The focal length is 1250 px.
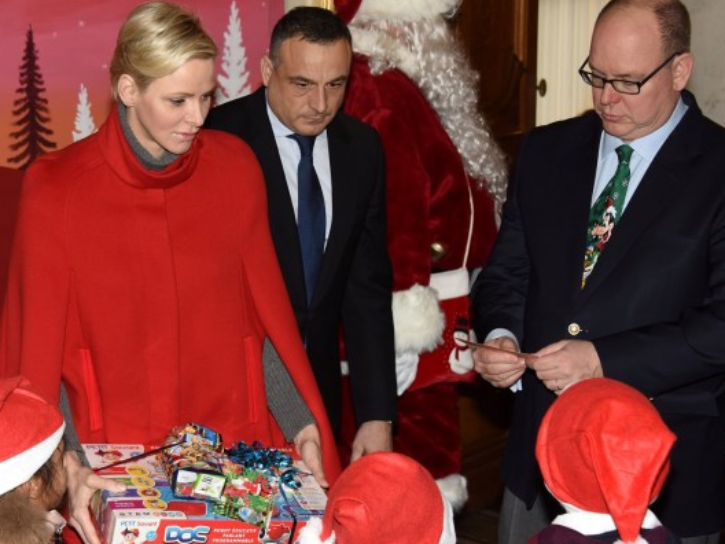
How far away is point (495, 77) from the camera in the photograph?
5.53 m

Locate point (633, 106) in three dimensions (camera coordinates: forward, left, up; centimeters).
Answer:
(301, -65, 40)

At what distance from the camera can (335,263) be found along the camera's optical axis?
3.47 meters

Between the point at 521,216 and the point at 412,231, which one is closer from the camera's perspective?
the point at 521,216

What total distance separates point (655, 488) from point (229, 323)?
47.7 inches

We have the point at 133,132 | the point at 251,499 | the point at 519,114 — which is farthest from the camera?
the point at 519,114

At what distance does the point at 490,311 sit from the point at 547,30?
3.42 m

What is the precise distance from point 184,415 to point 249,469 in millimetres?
439

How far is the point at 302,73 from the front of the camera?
11.2ft

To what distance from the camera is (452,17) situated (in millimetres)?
4692

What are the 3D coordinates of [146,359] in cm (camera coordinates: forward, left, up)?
(286, 50, -20)

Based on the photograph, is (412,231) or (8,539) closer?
(8,539)

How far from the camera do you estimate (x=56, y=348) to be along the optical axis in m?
2.76

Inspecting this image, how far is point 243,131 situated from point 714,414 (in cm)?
147

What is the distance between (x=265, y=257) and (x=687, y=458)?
44.9 inches

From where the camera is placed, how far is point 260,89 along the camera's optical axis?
3.58 m

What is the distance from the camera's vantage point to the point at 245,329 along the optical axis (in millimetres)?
3009

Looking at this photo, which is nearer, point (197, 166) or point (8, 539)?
point (8, 539)

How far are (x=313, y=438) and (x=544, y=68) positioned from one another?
3.92m

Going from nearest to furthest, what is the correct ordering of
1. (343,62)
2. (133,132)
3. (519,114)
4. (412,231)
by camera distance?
(133,132) < (343,62) < (412,231) < (519,114)

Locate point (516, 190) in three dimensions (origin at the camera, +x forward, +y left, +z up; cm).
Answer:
(334, -41, 22)

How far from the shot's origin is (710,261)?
3.00 m

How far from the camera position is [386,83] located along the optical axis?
170 inches
